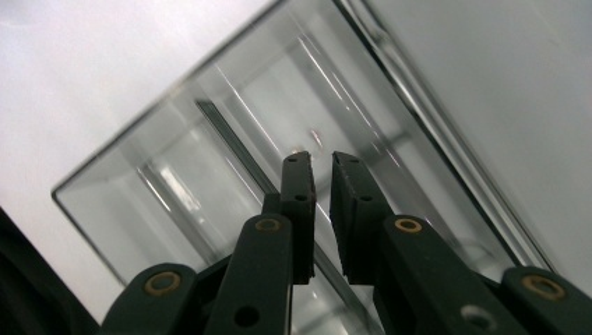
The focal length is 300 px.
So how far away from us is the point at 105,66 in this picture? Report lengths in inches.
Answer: 5.7 inches.
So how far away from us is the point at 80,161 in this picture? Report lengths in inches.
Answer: 6.0 inches.
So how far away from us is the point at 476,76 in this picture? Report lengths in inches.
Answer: 5.2 inches.
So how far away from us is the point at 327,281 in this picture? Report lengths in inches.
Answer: 6.0 inches.
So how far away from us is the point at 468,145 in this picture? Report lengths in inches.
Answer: 5.4 inches.
